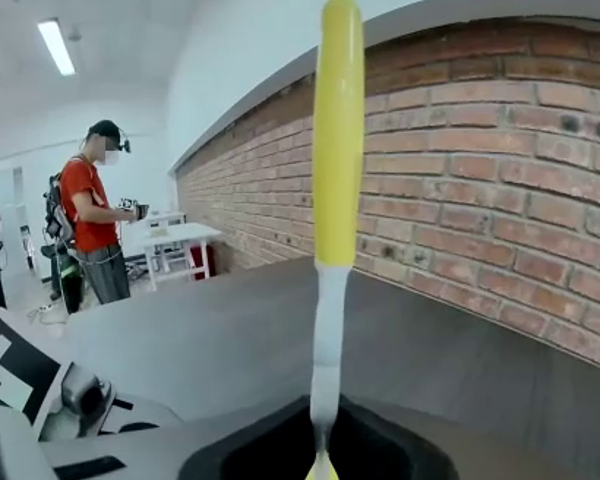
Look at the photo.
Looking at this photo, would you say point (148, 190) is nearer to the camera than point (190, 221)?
no

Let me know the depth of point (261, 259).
approximately 4.0 feet

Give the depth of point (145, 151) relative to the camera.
approximately 10.1 feet

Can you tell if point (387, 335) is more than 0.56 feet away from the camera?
yes

